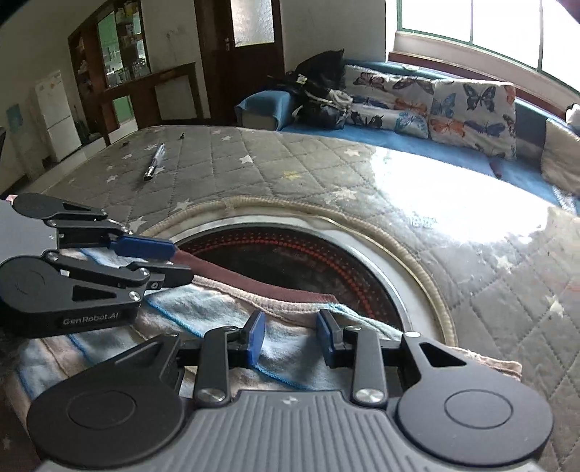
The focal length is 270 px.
distance from camera to the point at column 218, row 106 ... 234.8 cm
distance camera to the point at column 223, row 74 ... 220.1 cm
the point at column 336, row 445 camera range ... 4.0 cm
the point at column 274, row 178 depth from viewpoint ... 31.7 cm
